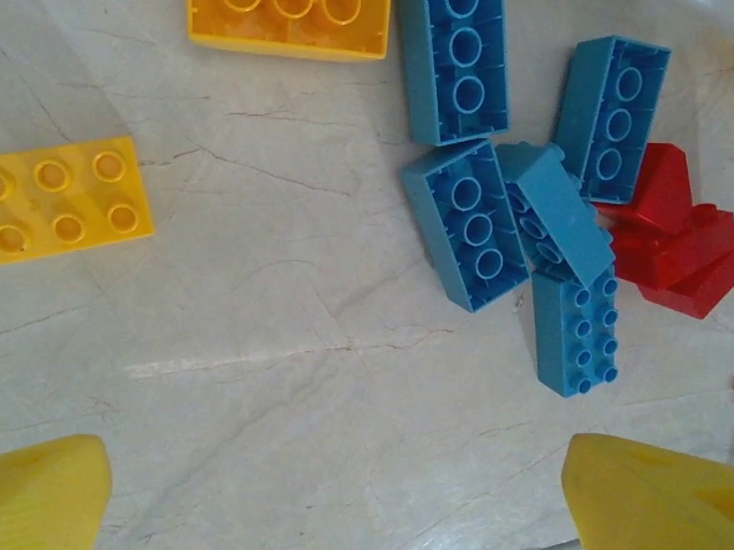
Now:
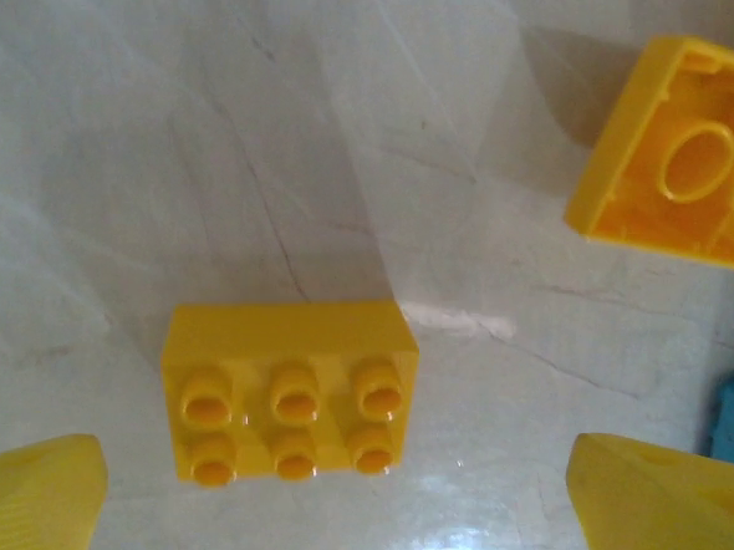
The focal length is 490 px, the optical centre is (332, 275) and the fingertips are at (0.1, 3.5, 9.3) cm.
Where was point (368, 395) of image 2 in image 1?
[97, 161]
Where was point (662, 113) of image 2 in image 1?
out of view
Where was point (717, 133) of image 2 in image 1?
out of view
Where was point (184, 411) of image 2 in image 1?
out of view
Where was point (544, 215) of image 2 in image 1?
[210, 59]
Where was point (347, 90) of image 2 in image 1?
out of view
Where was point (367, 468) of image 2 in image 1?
[120, 224]
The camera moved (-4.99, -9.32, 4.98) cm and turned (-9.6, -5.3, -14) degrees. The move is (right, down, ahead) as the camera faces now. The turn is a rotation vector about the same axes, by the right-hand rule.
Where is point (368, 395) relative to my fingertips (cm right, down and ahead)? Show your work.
Same point in image 1: (97, 161)
Lens distortion: small
Without the rotation = (97, 161) rotated by (9.6, 5.3, 14) degrees = (182, 26)
Disparity in y = 26 - 395 = -369 px
Pixels from centre = 26 - 275 = -249 px
Depth = (focal length * move down - pixels from centre * move ahead) / disparity = (490 * (-9.32) - (-249) * 4.98) / (-369) = (-4566.8 - (-1240.02)) / (-369) = -3326.78 / (-369) = 9.0 cm
Right of the camera = (x - centre x) * depth / focal length = (368 - 332) * 9.0 / 490 = 0.7 cm
Down from the camera = (y - centre y) * depth / focal length = (395 - 275) * 9.0 / 490 = 2.2 cm
Offset = (right, down, depth) - fingertips = (0.7, 2.2, 9.0) - (0.1, 3.5, 9.3) = (0.6, -1.3, -0.3) cm
Between the fingers? maybe
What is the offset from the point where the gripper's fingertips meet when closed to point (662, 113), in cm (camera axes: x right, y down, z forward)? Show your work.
Same point in image 1: out of view, so can't triangulate
Depth by eye ~ 7.5 cm
Right of the camera = (x - centre x) * depth / focal length = (662 - 332) * 7.5 / 490 = 5.1 cm
Down from the camera = (y - centre y) * depth / focal length = (113 - 275) * 7.5 / 490 = -2.5 cm
Offset = (right, down, depth) - fingertips = (5.1, -2.5, 7.5) - (0.1, 3.5, 9.3) = (5.0, -6.0, -1.8) cm
Between the fingers? no
